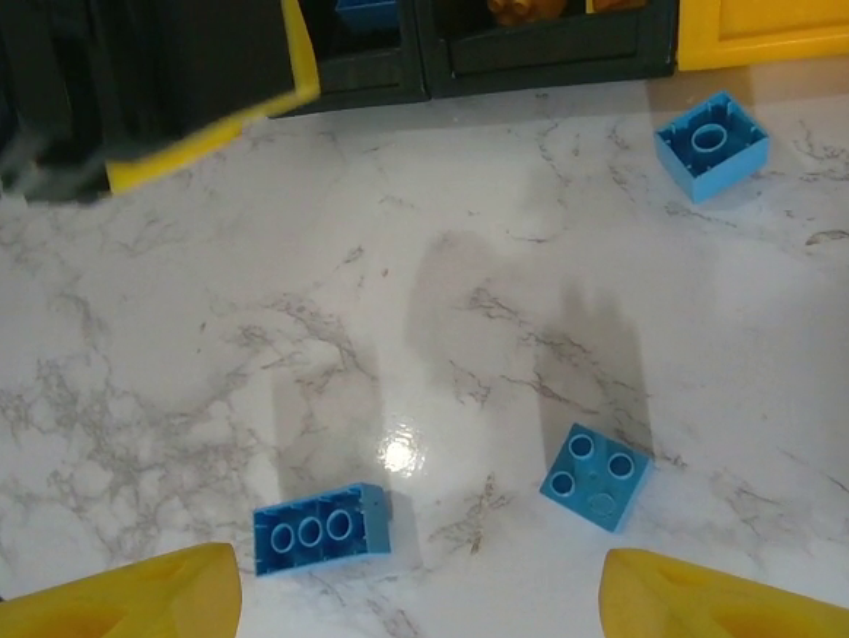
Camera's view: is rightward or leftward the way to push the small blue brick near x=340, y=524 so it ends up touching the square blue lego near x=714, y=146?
Rightward.
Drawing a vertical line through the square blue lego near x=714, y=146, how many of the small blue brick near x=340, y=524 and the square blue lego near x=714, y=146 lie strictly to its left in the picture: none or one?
One.
